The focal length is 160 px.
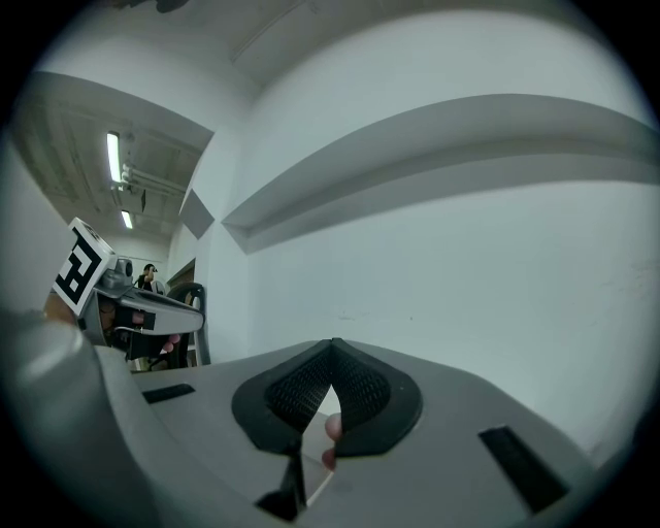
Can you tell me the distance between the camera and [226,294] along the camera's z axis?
651 millimetres

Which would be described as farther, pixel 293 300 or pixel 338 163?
pixel 293 300

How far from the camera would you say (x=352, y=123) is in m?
0.298

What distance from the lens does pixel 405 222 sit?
0.371 metres

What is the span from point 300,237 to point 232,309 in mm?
495

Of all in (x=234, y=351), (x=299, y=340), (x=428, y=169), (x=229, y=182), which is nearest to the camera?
(x=428, y=169)

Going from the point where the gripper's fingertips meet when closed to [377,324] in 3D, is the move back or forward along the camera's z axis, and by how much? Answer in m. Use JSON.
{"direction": "forward", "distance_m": 0.272}

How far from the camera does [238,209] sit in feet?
1.917

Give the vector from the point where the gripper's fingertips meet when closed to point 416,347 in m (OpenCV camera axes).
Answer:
(0.208, 0.148, 0.213)

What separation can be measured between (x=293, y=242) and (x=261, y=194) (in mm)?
214

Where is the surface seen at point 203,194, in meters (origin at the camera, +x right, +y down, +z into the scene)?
(-0.624, -0.335, 0.599)

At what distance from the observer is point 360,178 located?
0.453 m

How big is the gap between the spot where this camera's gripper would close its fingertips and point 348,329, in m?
0.346

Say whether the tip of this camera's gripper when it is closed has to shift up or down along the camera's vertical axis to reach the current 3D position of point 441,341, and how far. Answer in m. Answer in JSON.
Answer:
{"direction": "down", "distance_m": 0.127}

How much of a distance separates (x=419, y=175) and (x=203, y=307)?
3.162 ft

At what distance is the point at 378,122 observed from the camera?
0.267m

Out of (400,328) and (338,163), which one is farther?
(338,163)

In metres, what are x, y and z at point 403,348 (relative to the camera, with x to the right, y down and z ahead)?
(0.176, 0.208, 0.334)

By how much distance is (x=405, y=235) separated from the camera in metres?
0.369

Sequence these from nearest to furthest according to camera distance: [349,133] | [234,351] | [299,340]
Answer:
[349,133], [299,340], [234,351]

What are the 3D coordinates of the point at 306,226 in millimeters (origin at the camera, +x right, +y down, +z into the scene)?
(-90, -133, 552)

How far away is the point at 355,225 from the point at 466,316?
368 mm

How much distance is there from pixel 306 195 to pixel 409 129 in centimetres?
39.1

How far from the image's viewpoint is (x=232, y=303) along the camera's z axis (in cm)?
66.8

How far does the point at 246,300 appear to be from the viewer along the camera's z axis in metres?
0.719

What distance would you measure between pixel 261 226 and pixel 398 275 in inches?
25.78

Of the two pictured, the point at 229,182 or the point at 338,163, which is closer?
the point at 338,163
